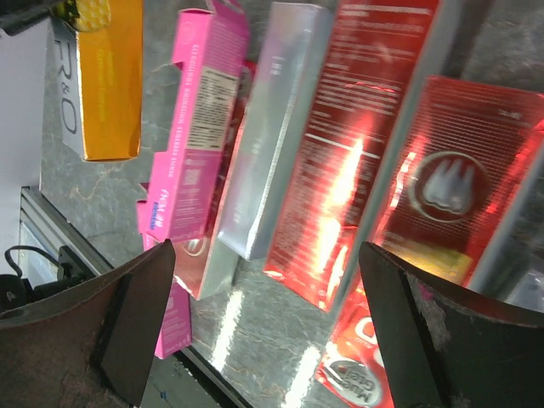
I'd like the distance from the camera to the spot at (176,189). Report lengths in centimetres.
23.1 cm.

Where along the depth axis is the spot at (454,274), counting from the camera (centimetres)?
16.2 cm.

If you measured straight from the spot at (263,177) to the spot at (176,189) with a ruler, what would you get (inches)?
2.5 in.

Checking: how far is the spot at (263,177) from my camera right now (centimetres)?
22.1 cm.

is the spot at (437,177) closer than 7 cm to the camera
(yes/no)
No.

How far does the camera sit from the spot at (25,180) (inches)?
25.9 in.

